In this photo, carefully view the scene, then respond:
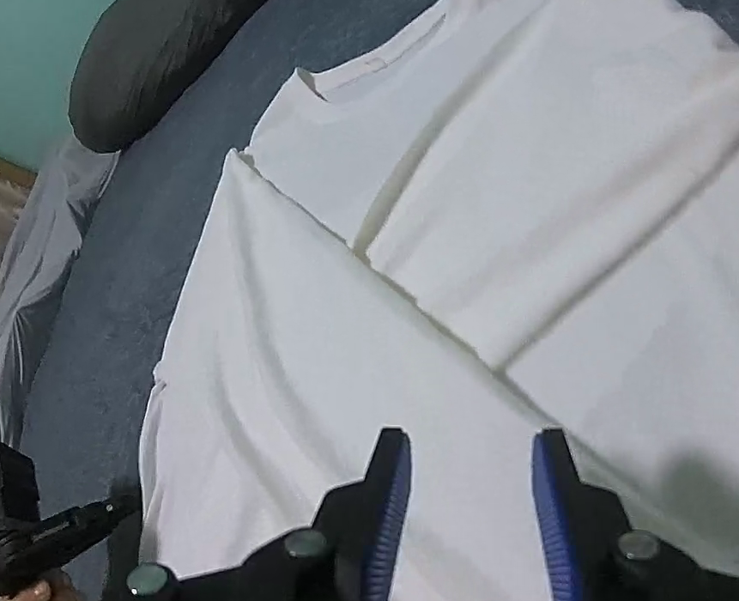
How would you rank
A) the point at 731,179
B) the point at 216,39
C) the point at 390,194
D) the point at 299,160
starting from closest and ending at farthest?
the point at 731,179
the point at 390,194
the point at 299,160
the point at 216,39

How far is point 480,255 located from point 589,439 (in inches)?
3.87

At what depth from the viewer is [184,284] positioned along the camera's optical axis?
50.3cm

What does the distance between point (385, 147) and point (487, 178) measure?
108 mm

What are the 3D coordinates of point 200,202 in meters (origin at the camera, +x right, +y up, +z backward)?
(-0.193, 0.109, -0.568)

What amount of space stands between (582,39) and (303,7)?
52.7cm

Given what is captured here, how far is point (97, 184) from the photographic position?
1216mm

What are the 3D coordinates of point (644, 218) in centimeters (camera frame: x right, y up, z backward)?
(10.3, 3.2, -18.0)

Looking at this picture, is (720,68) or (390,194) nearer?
(720,68)

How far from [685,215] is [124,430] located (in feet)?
1.697

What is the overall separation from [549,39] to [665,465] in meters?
0.230

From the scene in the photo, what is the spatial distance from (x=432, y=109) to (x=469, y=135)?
0.048 metres

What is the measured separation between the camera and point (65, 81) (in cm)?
137.3

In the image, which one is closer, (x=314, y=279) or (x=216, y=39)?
(x=314, y=279)

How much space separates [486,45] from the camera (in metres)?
0.302

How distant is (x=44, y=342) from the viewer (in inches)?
41.12

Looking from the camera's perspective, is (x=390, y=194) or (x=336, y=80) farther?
(x=336, y=80)

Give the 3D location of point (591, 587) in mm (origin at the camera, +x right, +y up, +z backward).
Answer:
(31, -43, -65)

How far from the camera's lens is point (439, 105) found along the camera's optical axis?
305 millimetres

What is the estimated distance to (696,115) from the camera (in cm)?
17.0

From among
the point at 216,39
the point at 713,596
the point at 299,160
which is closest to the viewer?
the point at 713,596

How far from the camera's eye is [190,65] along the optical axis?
89.0cm

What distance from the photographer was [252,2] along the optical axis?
0.778 m
